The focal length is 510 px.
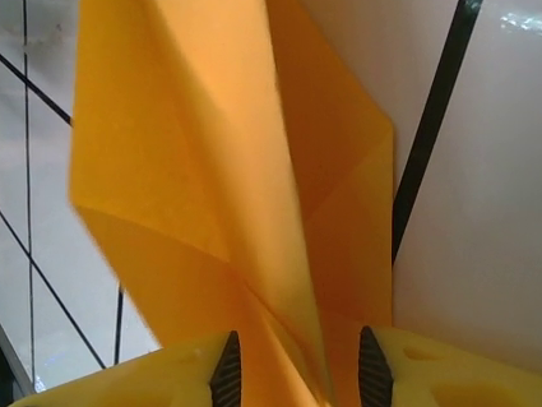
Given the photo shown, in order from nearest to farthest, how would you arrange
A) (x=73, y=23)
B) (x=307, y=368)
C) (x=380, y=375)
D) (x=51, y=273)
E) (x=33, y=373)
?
(x=380, y=375) < (x=307, y=368) < (x=73, y=23) < (x=51, y=273) < (x=33, y=373)

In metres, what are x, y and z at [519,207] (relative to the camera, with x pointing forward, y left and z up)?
(0.077, -0.039, -0.001)

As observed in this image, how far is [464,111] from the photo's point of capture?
0.080 metres

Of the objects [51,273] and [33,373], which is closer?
[51,273]

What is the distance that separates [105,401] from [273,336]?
46 mm

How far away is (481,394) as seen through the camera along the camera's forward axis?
0.071 meters

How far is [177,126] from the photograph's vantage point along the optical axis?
0.409 ft

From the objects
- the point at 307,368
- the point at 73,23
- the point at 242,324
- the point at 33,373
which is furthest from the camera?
the point at 33,373

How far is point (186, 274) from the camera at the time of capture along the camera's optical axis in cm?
12.4

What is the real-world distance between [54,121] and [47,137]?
1.2 cm

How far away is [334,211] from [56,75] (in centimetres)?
15.3

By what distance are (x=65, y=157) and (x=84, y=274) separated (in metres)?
0.051

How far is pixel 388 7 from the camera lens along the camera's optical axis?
0.281ft

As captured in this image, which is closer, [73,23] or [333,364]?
[333,364]

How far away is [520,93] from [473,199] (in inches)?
0.74

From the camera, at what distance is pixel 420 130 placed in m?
0.086

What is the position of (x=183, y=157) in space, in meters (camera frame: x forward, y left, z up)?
(0.124, 0.022, 0.011)

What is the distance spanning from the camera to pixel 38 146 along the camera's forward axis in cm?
23.6

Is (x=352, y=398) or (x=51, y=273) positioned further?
(x=51, y=273)

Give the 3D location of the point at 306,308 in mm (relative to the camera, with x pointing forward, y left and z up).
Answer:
(94, -7, -19)

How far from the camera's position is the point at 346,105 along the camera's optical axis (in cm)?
9.5

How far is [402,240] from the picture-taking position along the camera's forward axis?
95mm
